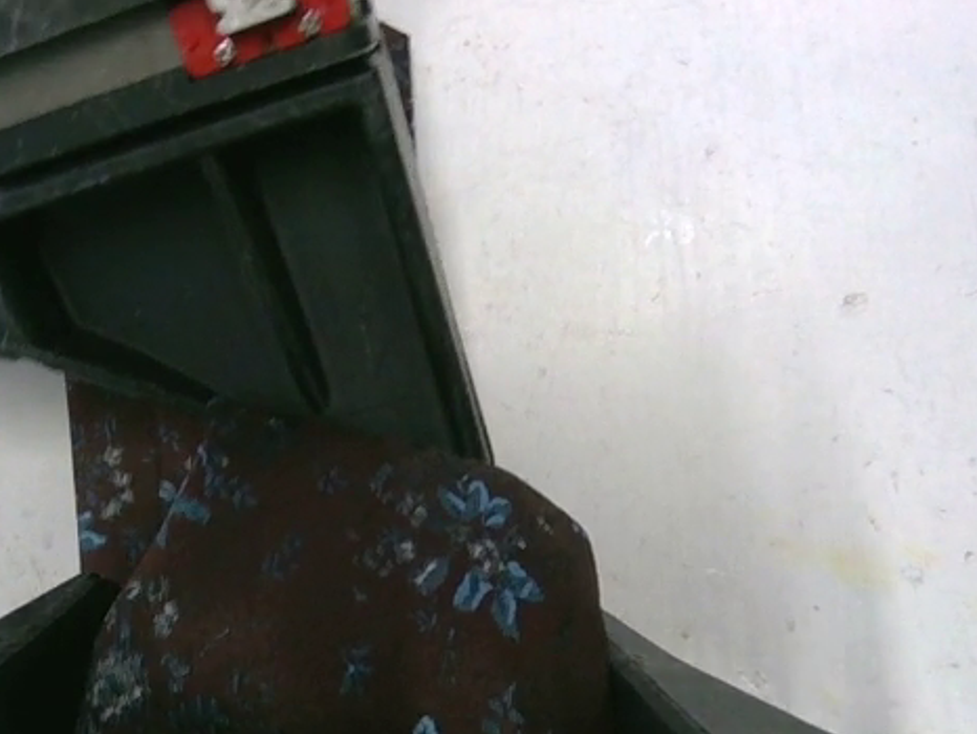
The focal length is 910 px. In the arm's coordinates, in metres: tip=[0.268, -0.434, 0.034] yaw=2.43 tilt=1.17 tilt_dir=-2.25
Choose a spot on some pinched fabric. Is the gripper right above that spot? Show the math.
Pinched fabric: at (342, 711)
Spot straight below the gripper: (322, 600)
Gap right in the picture ≈ 0.008 m
Gap up in the picture ≈ -0.020 m
Picture right, in the arm's axes = (cos(yaw), sin(yaw)) = (cos(2.43), sin(2.43)) = (-0.757, 0.653)
Picture up, in the arm's axes = (-sin(yaw), cos(yaw)) = (-0.653, -0.757)
Move = gap right × picture right + gap up × picture up = 0.008 × (-0.757, 0.653) + (-0.020) × (-0.653, -0.757) = (0.007, 0.020) m
Target = tip + move = (0.268, -0.434) + (0.007, 0.020) = (0.275, -0.414) m
Length of the move = √(0.007² + 0.020²) = 0.021 m
Lined up (within 0.02 m)? 0.021 ≥ 0.02, so no
